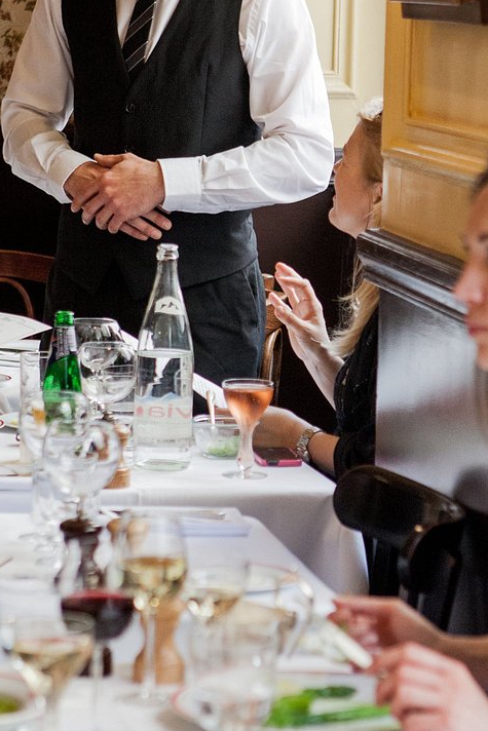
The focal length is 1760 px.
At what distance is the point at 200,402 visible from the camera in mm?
3458

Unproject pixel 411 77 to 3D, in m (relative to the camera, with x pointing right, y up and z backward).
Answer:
(0.27, 0.47, -2.86)

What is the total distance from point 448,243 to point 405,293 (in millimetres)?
154

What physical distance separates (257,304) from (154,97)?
20.7 inches

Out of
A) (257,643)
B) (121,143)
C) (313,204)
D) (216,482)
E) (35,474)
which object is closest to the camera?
(257,643)

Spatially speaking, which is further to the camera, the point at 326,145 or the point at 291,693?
the point at 326,145

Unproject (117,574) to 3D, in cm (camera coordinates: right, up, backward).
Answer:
(-11, -19, -159)

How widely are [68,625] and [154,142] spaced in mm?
2669

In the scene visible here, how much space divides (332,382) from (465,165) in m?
0.99

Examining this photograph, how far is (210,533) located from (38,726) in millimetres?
729

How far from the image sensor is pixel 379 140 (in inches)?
125

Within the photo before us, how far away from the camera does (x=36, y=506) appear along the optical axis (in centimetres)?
222

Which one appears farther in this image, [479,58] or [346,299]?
[346,299]

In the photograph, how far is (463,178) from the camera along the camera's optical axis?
2573 mm

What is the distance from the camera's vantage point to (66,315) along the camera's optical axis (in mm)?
2818

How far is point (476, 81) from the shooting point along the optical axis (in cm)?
255

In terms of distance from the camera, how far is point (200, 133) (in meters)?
3.97

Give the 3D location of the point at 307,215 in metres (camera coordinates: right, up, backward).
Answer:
(0.20, 0.46, -5.39)

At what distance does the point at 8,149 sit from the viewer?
4176mm

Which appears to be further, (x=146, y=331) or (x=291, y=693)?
(x=146, y=331)

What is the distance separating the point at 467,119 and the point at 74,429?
81 centimetres

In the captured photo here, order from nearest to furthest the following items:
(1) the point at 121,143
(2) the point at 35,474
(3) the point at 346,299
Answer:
1. (2) the point at 35,474
2. (3) the point at 346,299
3. (1) the point at 121,143

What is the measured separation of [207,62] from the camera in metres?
3.96
